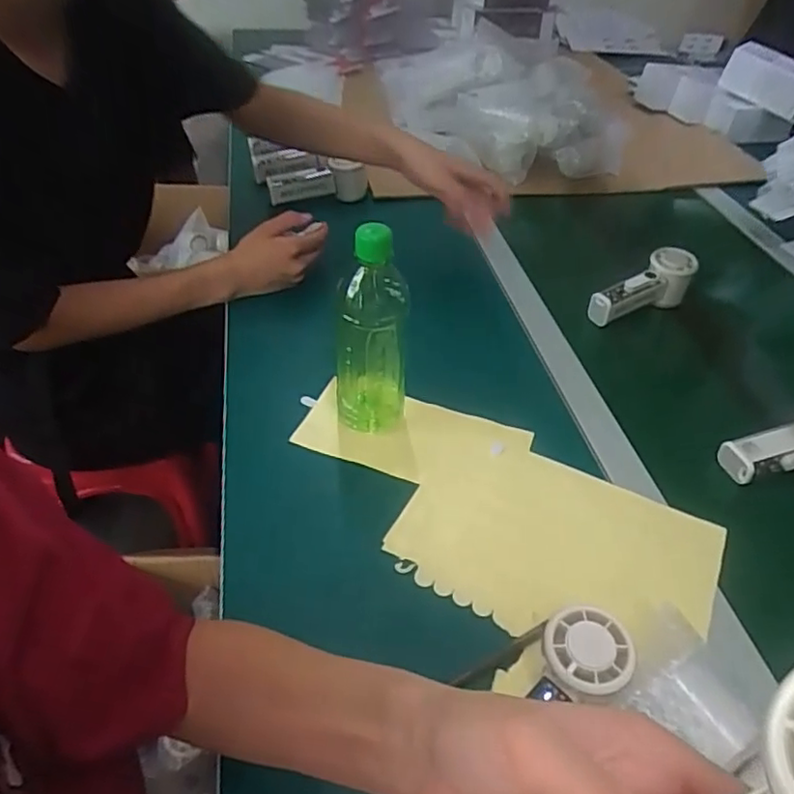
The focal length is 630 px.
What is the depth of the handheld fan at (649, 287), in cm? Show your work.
Opposite edges: (595, 325), (695, 255)
Actual size ≈ 15.4 cm
Size in pixels = √((695 - 595)² + (325 - 255)²) = 122 px
Distance = focal length · actual size / size in pixels = 630 · 15.4 / 122 = 79.5 cm
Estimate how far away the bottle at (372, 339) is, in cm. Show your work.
Opposite edges: (374, 221), (369, 432)
Actual size ≈ 19.1 cm
Size in pixels = √((374 - 369)² + (432 - 221)²) = 211 px
Distance = focal length · actual size / size in pixels = 630 · 19.1 / 211 = 57.0 cm
